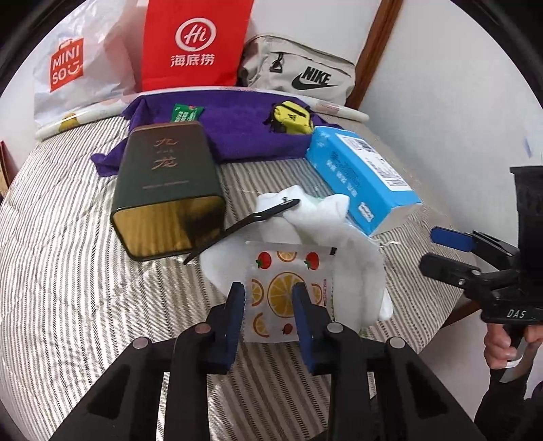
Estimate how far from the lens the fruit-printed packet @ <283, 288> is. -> Approximately 124 mm.
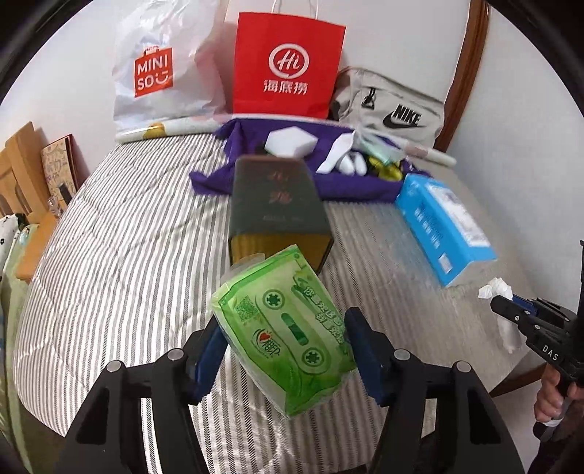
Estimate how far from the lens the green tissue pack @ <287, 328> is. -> Approximately 94 mm.
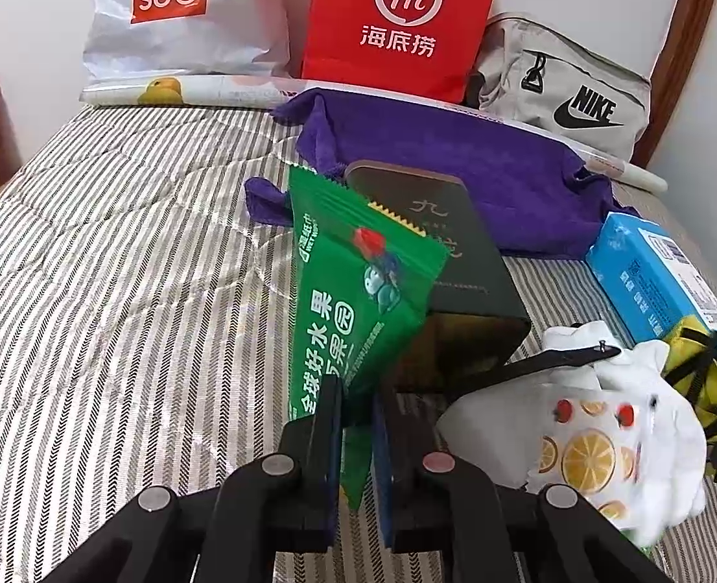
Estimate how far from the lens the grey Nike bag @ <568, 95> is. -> Approximately 468 mm.
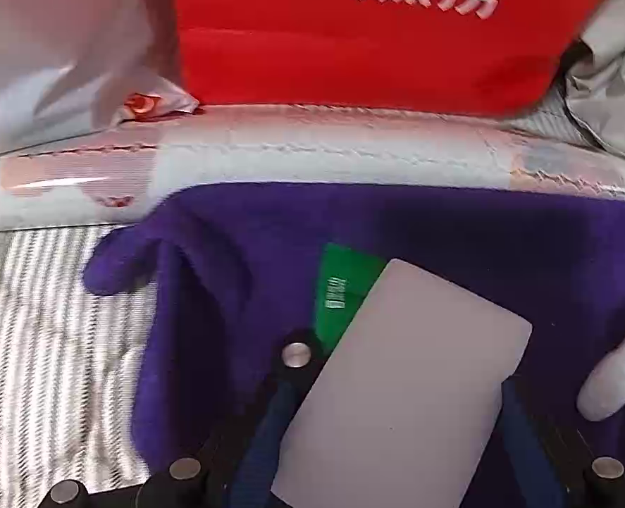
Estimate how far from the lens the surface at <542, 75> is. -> Approximately 226 mm.
